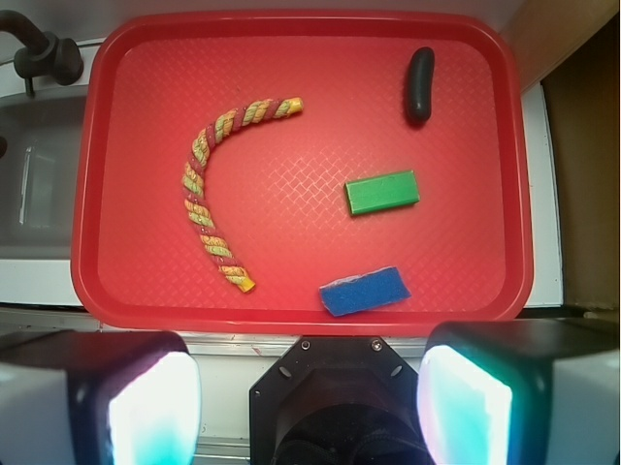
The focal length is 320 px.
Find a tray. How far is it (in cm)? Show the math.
Location: (302, 315)
Endpoints: (80, 170), (524, 175)
Span in pixels = sqrt((524 - 80)^2 + (175 - 170)^2) = 444 px
True span ≈ 39.3 cm
Depth = focal length * true span / span in pixels = 320 * 39.3 / 444 = 28.3 cm
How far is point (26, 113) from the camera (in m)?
0.308
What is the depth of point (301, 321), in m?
0.260
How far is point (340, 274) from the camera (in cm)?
27.5
